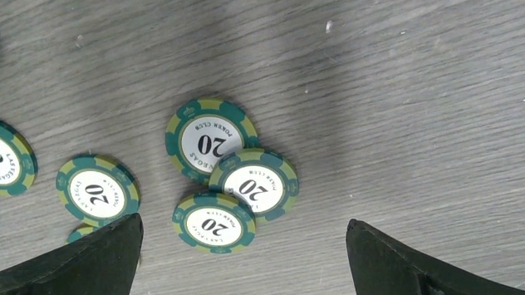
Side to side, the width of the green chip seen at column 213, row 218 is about 4 centimeters.
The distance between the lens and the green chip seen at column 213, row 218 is 17 centimeters.
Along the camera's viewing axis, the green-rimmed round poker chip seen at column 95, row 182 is 17 centimeters out.
